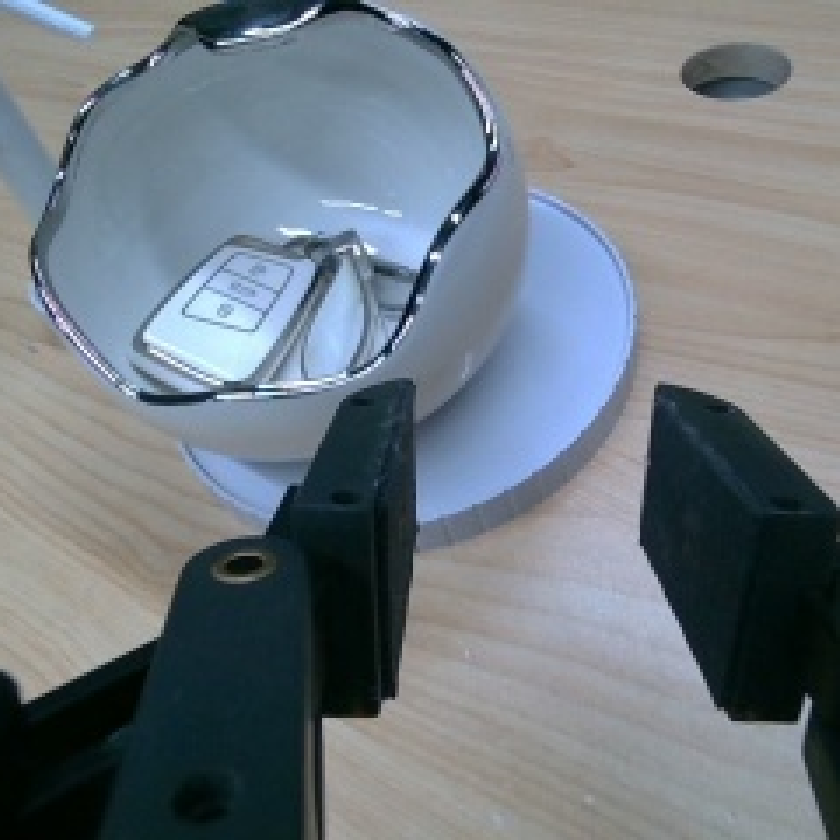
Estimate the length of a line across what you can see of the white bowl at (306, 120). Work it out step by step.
Physical size: about 13.2 cm
Edges: (146, 60), (442, 405)
Size in the image = sqrt((442 - 146)^2 + (405 - 60)^2) = 455 px
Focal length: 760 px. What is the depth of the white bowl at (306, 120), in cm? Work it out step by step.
Distance = focal length * physical size / size in the image = 760 * 13.2 / 455 = 22.0 cm
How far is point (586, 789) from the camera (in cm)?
18.3
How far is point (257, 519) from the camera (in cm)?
23.3
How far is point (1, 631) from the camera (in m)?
0.238
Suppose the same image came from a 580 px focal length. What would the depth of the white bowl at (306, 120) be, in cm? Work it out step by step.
Distance = focal length * physical size / size in the image = 580 * 13.2 / 455 = 16.8 cm
